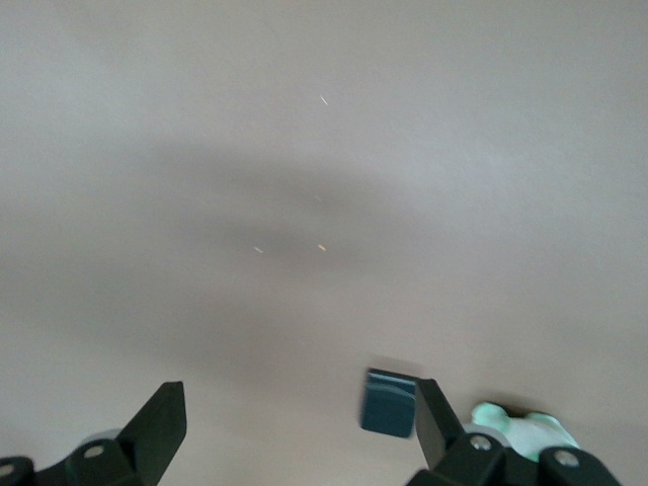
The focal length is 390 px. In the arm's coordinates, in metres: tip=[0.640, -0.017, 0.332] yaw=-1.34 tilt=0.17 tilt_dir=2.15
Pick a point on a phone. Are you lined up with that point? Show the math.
Phone: at (388, 401)
Spot straight below the gripper: (356, 246)
Error right in the image ≈ 0.042 m
Error up in the image ≈ -0.206 m
Image right, in the arm's axes = (cos(yaw), sin(yaw)) = (cos(-1.34), sin(-1.34)) = (0.229, -0.973)
Image up, in the arm's axes = (-sin(yaw), cos(yaw)) = (0.973, 0.229)
Move = error right × image right + error up × image up = 0.042 × (0.229, -0.973) + (-0.206) × (0.973, 0.229) = (-0.191, -0.088) m
New position = tip + move = (0.640, -0.017) + (-0.191, -0.088) = (0.449, -0.105) m
Length of the move = √((-0.191)² + (-0.088)²) = 0.210 m
Lined up (within 0.02 m)? 0.210 ≥ 0.02, so no
